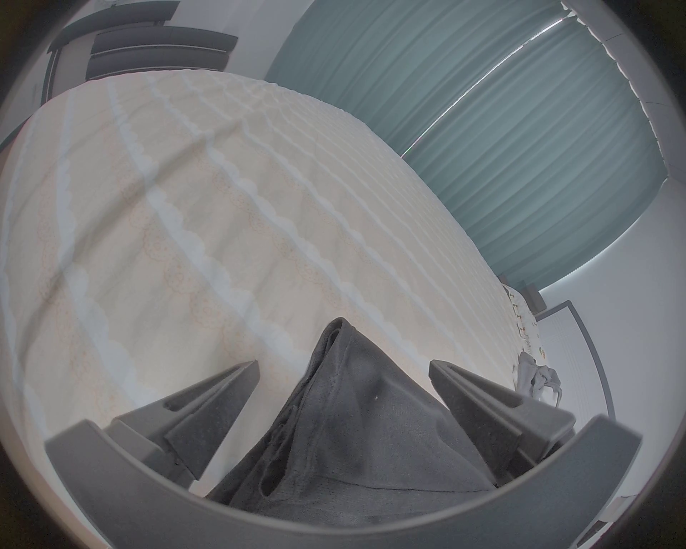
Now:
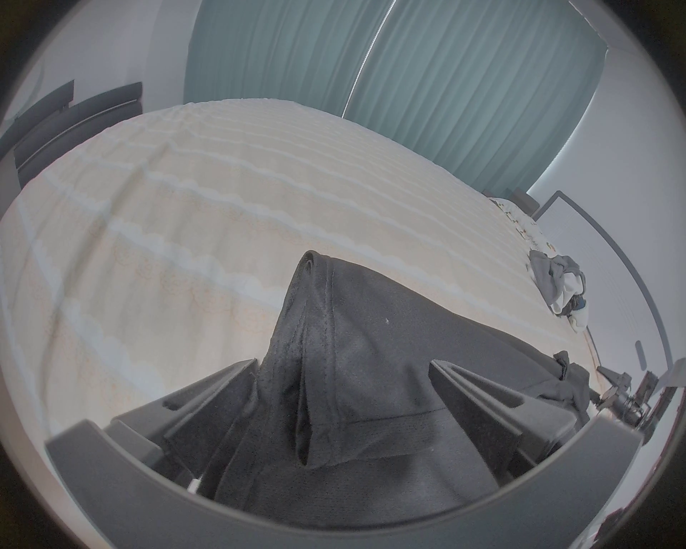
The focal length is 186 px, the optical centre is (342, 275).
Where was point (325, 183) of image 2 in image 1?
[374, 238]
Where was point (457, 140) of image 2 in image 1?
[496, 220]
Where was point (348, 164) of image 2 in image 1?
[398, 220]
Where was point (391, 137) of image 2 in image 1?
[438, 193]
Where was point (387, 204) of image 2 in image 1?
[420, 279]
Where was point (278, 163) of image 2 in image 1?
[339, 198]
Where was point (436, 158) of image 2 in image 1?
[470, 228]
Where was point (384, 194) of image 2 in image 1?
[420, 267]
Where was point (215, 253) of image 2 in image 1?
[256, 290]
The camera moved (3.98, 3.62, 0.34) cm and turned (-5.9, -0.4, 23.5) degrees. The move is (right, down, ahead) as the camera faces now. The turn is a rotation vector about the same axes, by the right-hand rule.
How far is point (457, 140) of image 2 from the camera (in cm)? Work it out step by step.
In image 1: (496, 220)
Lens distortion: too large to triangulate
Depth ≈ 107.6 cm
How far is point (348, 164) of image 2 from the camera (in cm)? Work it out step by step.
In image 1: (398, 220)
Lens distortion: too large to triangulate
Depth ≈ 31.1 cm
